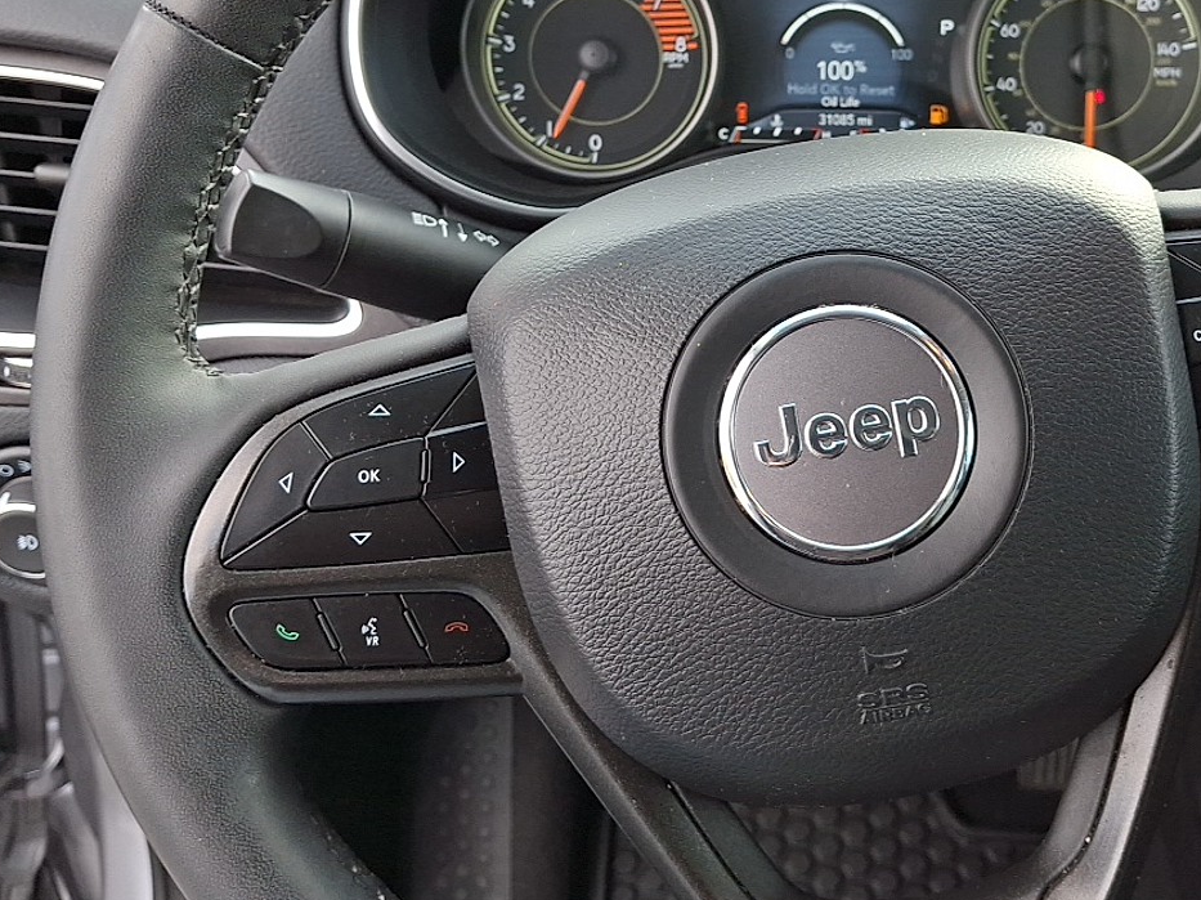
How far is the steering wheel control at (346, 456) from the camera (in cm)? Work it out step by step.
Opposite edges: (219, 546), (501, 496)
Physical size ≈ 6.9 cm
Apparent size = √((501 - 219)² + (546 - 496)²) = 286 px
Focal length ≈ 1490 px
Depth = focal length · physical size / apparent size = 1490 · 6.9 / 286 = 35.9 cm
